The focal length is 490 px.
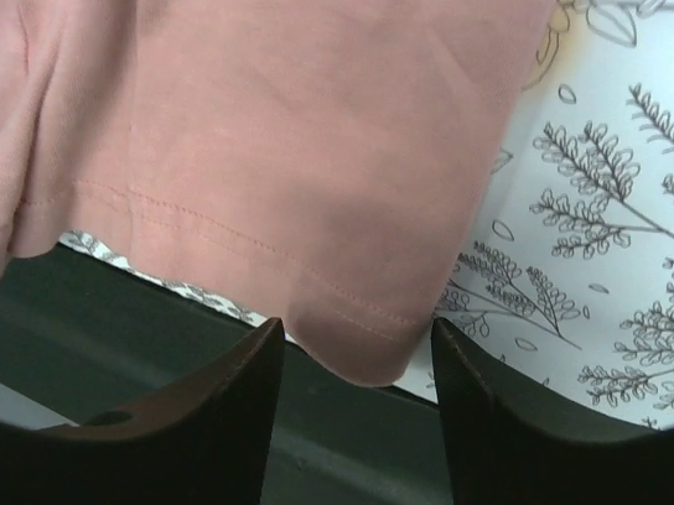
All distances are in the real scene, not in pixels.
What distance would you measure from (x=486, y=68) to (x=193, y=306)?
136 millimetres

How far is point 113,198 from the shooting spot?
180 mm

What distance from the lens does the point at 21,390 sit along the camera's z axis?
0.940ft

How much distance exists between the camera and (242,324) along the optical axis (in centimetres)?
18.6

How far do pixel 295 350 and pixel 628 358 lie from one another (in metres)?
0.11

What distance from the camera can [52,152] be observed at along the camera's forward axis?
0.570ft

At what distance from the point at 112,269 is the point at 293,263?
3.65 inches

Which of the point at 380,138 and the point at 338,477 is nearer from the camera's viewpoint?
the point at 380,138

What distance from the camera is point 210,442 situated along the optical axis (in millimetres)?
77

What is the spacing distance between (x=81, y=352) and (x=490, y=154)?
0.710 ft

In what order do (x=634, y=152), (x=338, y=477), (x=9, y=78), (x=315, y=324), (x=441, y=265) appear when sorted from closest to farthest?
1. (x=634, y=152)
2. (x=441, y=265)
3. (x=315, y=324)
4. (x=9, y=78)
5. (x=338, y=477)

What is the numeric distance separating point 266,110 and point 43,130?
8.6 centimetres

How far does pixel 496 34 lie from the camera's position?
0.353ft

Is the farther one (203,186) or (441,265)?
(203,186)

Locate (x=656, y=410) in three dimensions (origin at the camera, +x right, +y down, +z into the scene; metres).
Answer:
(0.091, 0.045, 0.132)

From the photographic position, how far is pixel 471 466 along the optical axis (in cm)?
8.9

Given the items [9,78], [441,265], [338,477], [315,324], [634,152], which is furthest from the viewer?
[338,477]

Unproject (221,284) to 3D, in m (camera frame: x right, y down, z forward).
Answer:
(-0.039, 0.011, 0.167)

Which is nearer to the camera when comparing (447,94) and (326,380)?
(447,94)

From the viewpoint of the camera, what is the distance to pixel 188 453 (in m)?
0.07

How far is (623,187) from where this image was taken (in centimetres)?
11.1

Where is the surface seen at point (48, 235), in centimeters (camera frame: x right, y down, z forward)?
(-11.0, -0.6, 19.1)

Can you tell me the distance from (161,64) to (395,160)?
0.254 feet
